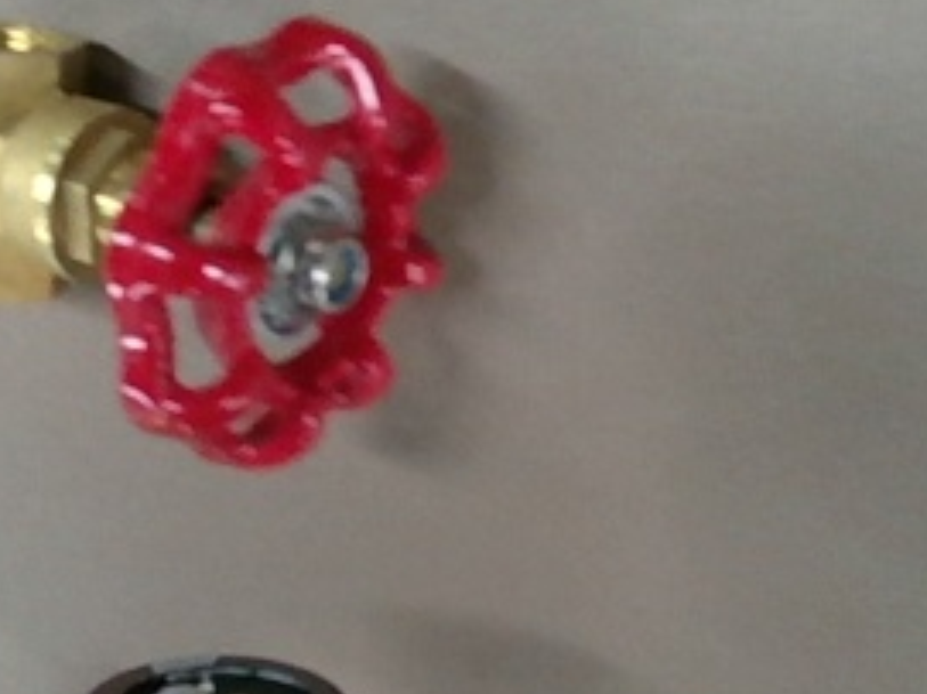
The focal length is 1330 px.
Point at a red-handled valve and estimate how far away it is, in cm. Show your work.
Pixel: (265, 217)
Endpoints: (187, 439), (372, 46)
Apparent span = sqrt((372 - 187)^2 + (439 - 46)^2) = 434 px
Physical span: about 4.7 cm
Depth = focal length * physical span / apparent span = 1330 * 4.7 / 434 = 14.4 cm
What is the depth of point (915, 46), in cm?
14.5
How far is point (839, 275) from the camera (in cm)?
15.7
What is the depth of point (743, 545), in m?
0.17
